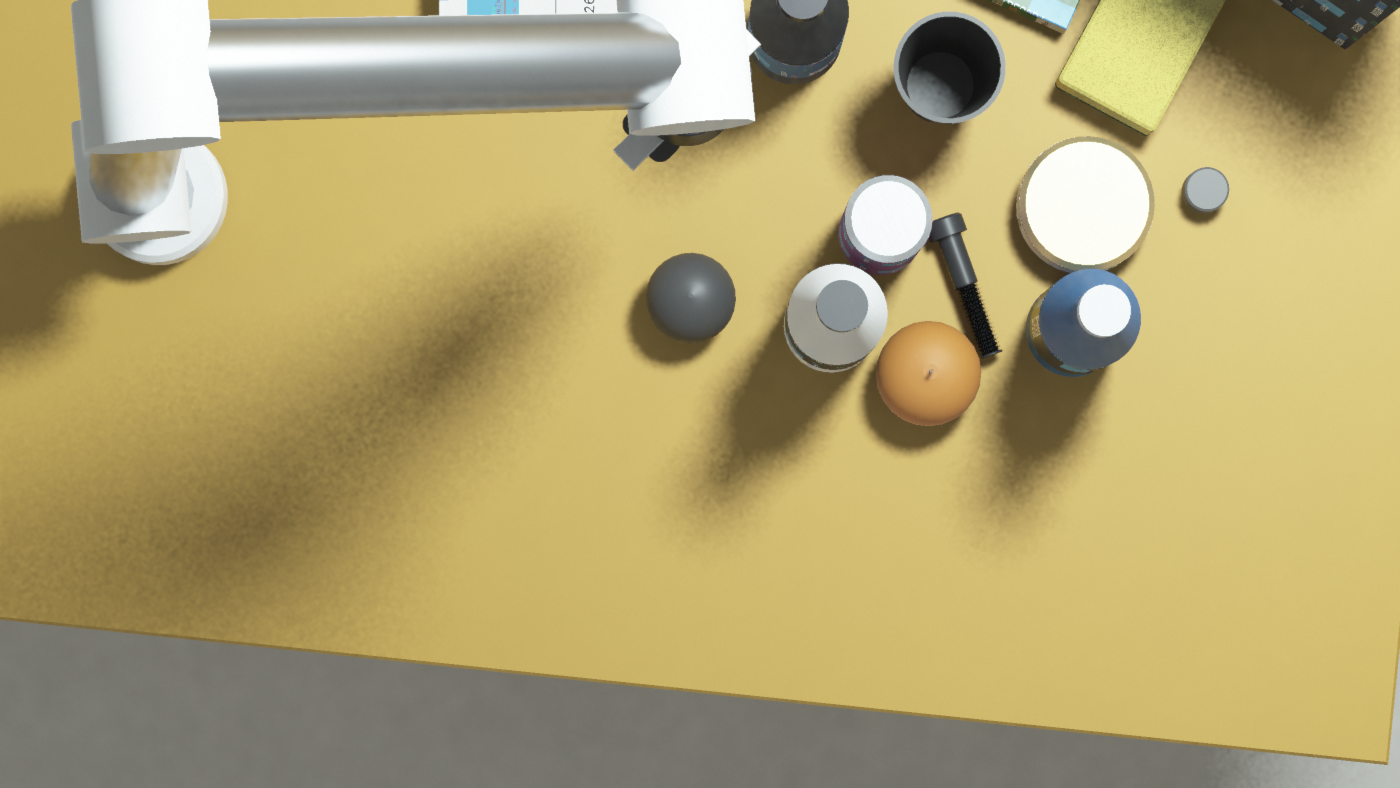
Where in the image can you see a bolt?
(964,278)

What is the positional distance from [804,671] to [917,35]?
408 mm

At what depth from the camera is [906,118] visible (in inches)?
115.80

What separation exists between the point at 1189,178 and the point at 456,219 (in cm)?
46.2

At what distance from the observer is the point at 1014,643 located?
2.930 metres

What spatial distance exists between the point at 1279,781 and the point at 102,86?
1713 mm

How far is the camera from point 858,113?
2.941 m

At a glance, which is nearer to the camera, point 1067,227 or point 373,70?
point 373,70

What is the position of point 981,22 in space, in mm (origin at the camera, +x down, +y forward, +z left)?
(-226, 2831, -171)

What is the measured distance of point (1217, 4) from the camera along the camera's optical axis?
2906 millimetres

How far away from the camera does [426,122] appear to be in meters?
2.941

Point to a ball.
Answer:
(690, 298)

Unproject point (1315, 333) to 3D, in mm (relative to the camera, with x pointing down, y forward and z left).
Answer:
(-38, 2937, -389)

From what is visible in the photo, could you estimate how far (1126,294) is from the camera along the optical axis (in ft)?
9.127

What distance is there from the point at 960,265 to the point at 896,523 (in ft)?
0.550

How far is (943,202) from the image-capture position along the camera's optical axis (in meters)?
2.939

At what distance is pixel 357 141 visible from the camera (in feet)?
9.648

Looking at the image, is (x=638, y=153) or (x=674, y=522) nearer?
(x=638, y=153)

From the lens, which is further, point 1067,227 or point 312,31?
point 1067,227
